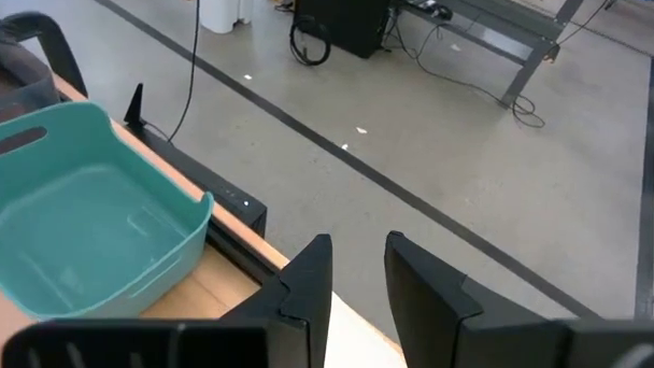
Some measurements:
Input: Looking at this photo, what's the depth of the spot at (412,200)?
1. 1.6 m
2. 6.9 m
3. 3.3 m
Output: 1.
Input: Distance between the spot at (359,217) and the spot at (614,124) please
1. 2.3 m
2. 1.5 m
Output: 1.
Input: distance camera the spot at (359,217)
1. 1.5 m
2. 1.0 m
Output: 1.
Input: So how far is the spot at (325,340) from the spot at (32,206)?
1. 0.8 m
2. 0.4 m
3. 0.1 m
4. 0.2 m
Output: 2.
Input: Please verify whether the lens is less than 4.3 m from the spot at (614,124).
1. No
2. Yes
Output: 2.
